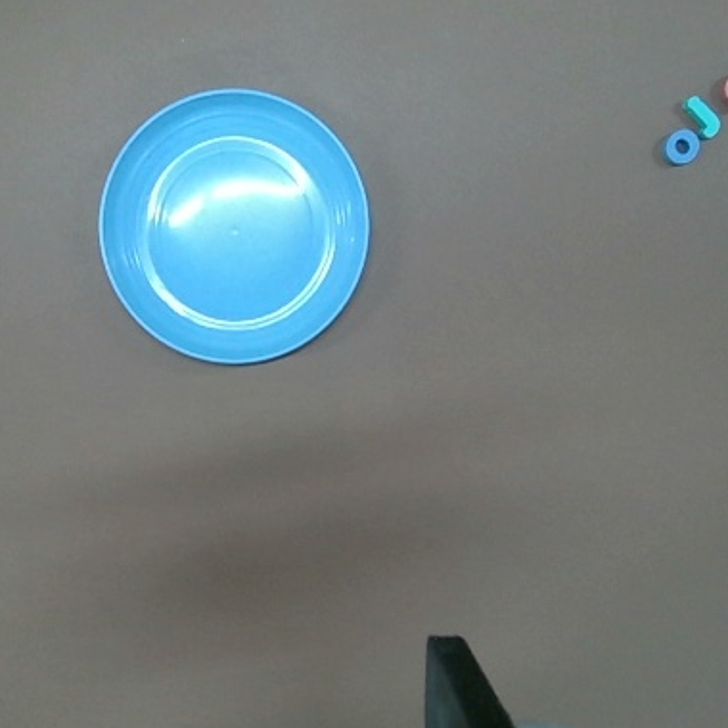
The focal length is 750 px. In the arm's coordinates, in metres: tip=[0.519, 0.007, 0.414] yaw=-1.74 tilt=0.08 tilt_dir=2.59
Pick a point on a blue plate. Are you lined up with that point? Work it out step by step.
Blue plate: at (234, 227)
Going straight down, the gripper lands at: (259, 366)
Gap right in the image ≈ -0.016 m
Gap up in the image ≈ 0.107 m
Image right, in the arm's axes = (cos(yaw), sin(yaw)) = (cos(-1.74), sin(-1.74)) = (-0.168, -0.986)
Image up, in the arm's axes = (-sin(yaw), cos(yaw)) = (0.986, -0.168)
Move = gap right × image right + gap up × image up = -0.016 × (-0.168, -0.986) + 0.107 × (0.986, -0.168) = (0.108, -0.002) m
Goal = tip + move = (0.519, 0.007) + (0.108, -0.002) = (0.627, 0.005) m
Distance to move = √(0.108² + (-0.002)²) = 0.108 m
Lined up (within 0.02 m)? 0.108 ≥ 0.02, so no
